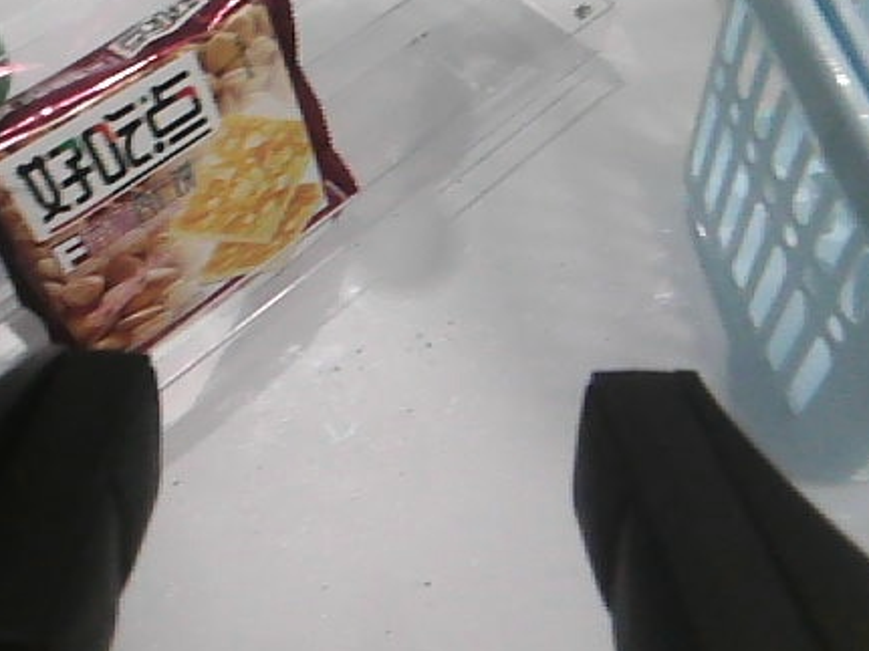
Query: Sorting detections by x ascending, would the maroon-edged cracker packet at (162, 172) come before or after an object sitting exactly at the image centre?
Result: Before
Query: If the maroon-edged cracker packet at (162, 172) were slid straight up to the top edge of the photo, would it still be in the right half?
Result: No
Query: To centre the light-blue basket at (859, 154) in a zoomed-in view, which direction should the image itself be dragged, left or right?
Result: Left
